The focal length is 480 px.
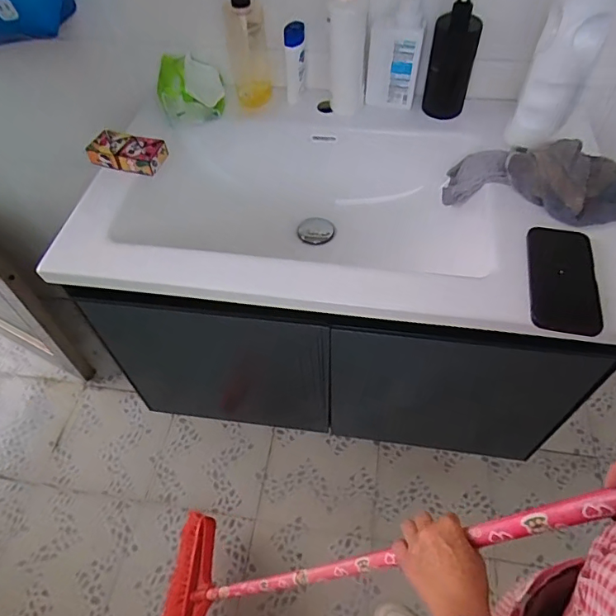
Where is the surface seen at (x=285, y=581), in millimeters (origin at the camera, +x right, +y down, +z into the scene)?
(-35, 424, 737)

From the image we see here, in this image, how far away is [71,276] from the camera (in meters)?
0.64

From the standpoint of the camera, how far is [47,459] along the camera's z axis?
51.67 inches

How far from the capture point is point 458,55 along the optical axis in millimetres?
790

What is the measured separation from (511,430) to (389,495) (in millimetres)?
507

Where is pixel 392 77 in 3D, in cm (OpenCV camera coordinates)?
(14.5, -39.6, 81.6)

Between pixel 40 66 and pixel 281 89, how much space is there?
1.596 feet

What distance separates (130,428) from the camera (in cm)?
136.6

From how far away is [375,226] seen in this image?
935mm

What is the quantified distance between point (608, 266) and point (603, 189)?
24.96 inches

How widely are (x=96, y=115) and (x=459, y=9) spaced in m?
0.74

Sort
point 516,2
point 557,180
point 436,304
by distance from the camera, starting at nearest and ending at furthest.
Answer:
point 436,304 < point 557,180 < point 516,2

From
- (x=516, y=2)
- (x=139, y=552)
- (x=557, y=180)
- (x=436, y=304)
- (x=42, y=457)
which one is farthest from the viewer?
(x=42, y=457)

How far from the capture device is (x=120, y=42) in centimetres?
86.6

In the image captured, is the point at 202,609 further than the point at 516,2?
Yes

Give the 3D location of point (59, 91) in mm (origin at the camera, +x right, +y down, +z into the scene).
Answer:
(-510, -444, 975)

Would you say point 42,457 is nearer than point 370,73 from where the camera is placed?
No

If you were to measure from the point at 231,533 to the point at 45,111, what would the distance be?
1.07 meters

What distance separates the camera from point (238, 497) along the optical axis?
1.26 metres

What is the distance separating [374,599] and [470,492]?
37.7 cm

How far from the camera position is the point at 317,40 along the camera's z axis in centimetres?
78.7

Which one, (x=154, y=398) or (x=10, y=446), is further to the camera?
(x=10, y=446)

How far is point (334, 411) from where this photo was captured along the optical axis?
93.2 centimetres
